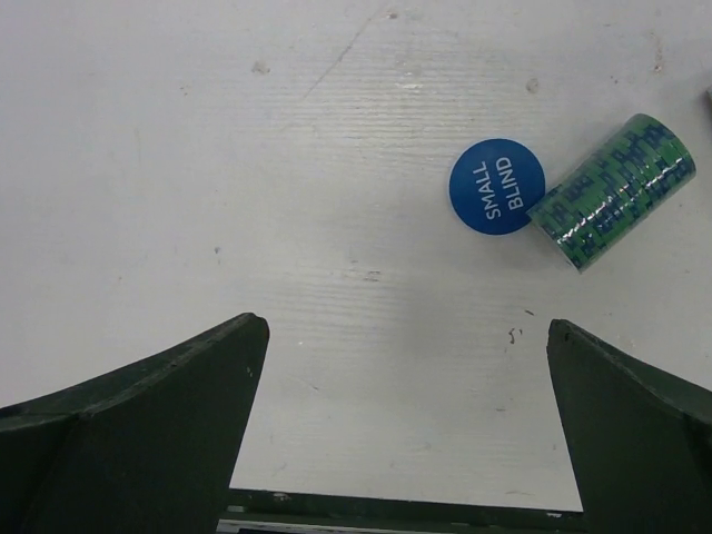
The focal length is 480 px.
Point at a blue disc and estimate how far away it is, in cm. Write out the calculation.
Pixel: (497, 175)
Opposite edges: (472, 228), (518, 143)
Size in pixels = sqrt((518 - 472)^2 + (228 - 143)^2) = 97 px
Physical size ≈ 4.9 cm
Depth = focal length * physical size / size in pixels = 480 * 4.9 / 97 = 24.2 cm
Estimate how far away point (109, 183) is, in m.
0.26
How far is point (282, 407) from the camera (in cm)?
28.1
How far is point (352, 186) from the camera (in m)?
0.25
